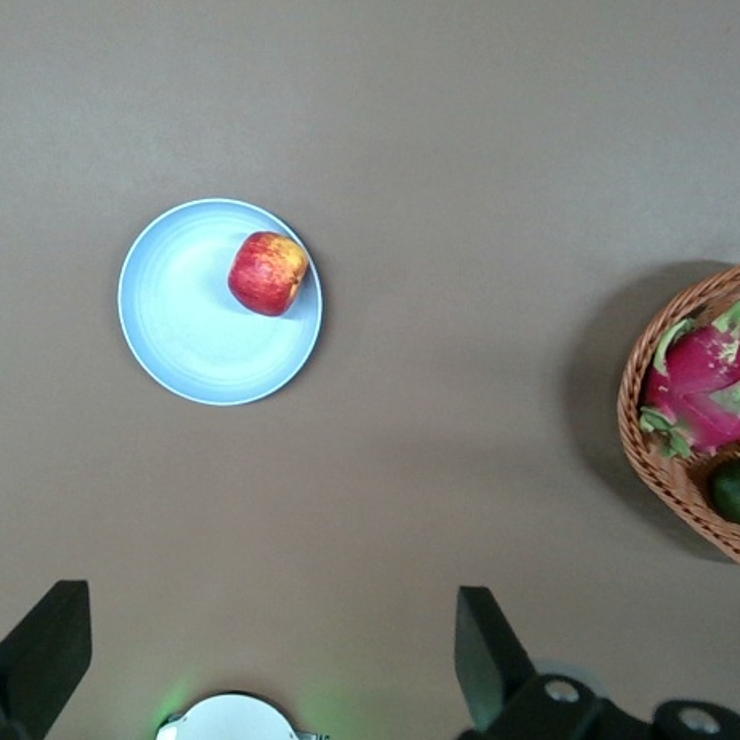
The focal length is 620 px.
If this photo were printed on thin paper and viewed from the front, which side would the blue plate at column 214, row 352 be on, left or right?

Left

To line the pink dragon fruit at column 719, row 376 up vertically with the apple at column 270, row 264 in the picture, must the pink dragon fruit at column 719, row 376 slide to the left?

Yes

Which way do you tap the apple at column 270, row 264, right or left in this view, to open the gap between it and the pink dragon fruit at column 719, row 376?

Left

